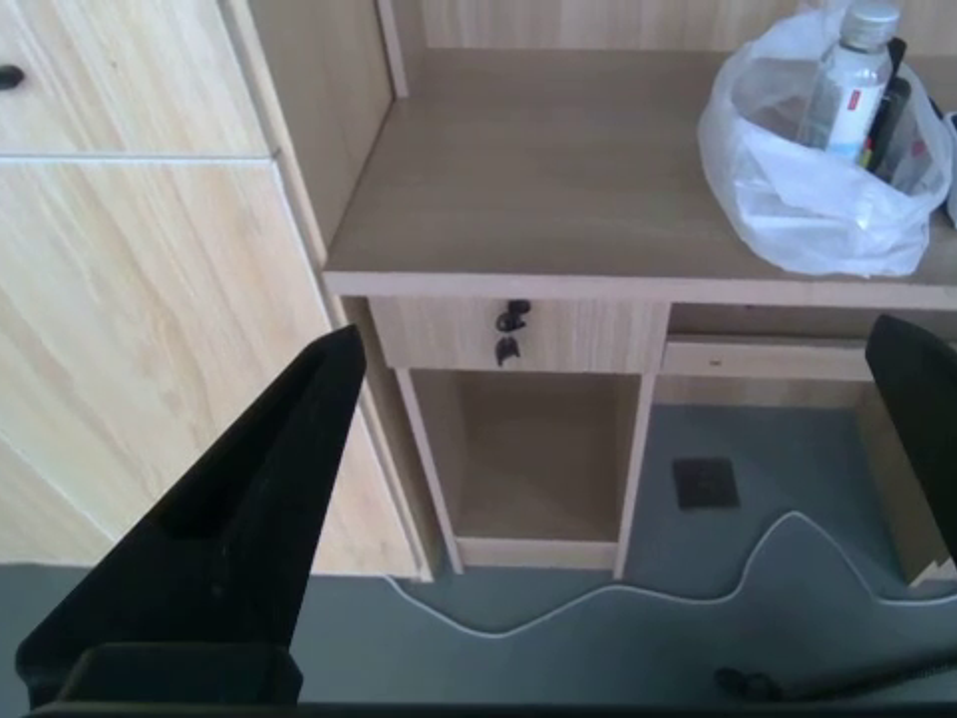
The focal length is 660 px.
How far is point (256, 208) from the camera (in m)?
0.542
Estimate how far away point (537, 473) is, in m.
1.091
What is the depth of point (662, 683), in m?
1.002
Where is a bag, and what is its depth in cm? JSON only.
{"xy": [824, 220], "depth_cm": 54.6}
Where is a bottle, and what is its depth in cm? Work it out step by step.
Position in the image: (856, 66)
Opposite edges: (820, 63), (884, 86)
Apparent size = √((884 − 820)² + (86 − 63)²) = 68 px
Actual size ≈ 5.5 cm
Depth = focal length × actual size / apparent size = 660 × 5.5 / 68 = 53.4 cm
